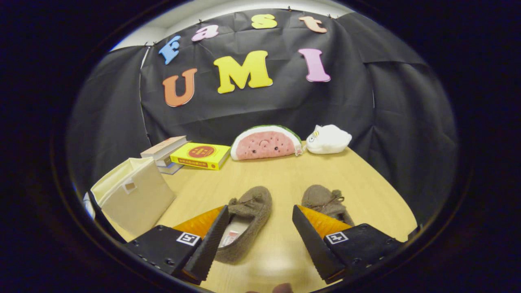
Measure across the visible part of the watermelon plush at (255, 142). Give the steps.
Physical span ≈ 28.4 cm
Opposite edges: (232, 145), (298, 139)
Span in the image = sqrt((298 - 232)^2 + (145 - 139)^2) = 66 px
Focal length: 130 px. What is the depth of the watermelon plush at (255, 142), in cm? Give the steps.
Distance from the camera = focal length * physical span / span in the image = 130 * 28.4 / 66 = 55.9 cm
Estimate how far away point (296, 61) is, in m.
0.637
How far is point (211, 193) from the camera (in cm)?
37.8
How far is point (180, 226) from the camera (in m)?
0.076
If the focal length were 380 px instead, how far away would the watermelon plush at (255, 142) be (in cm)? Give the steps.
Distance from the camera = focal length * physical span / span in the image = 380 * 28.4 / 66 = 163.5 cm
